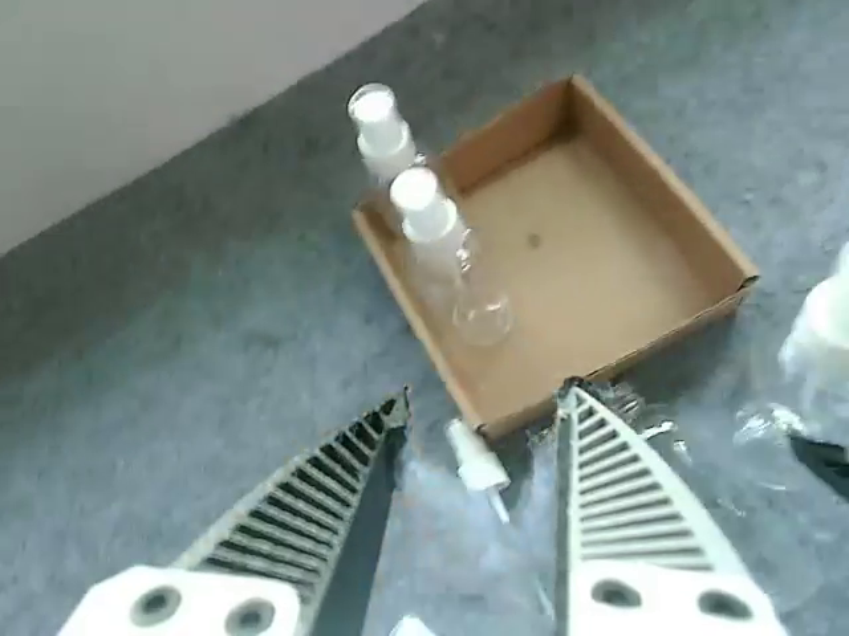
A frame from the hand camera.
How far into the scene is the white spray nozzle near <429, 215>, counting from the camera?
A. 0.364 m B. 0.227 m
B
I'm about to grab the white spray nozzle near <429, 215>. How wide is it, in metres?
0.018 m
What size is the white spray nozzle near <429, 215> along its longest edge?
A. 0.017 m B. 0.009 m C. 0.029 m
C
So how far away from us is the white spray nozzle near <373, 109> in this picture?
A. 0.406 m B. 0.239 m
B
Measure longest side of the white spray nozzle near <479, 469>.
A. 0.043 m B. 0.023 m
A
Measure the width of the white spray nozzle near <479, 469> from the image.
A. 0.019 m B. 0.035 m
A
